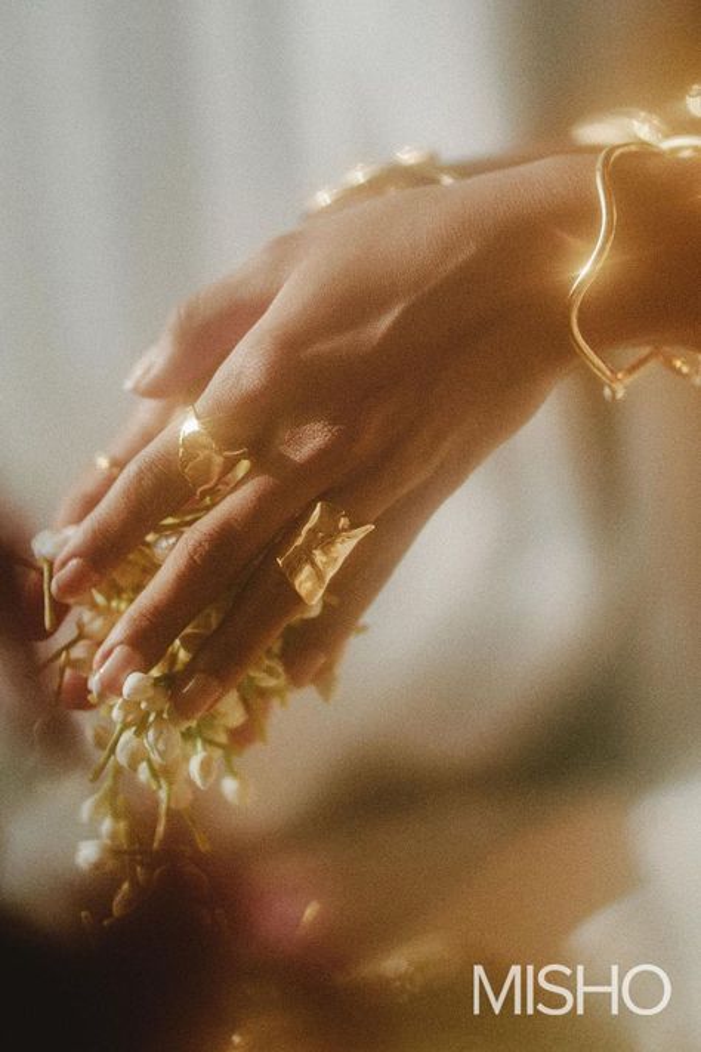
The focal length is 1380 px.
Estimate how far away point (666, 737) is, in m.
0.38
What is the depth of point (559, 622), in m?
0.40
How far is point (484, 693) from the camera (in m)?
0.40
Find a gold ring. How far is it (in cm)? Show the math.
Pixel: (318, 551)
Edge pixels: (295, 589), (342, 511)
Size in pixels = √((342 - 295)² + (589 - 511)²) = 91 px
True size ≈ 2.2 cm
Distance from the camera = focal length · true size / size in pixels = 1380 · 2.2 / 91 = 33.4 cm
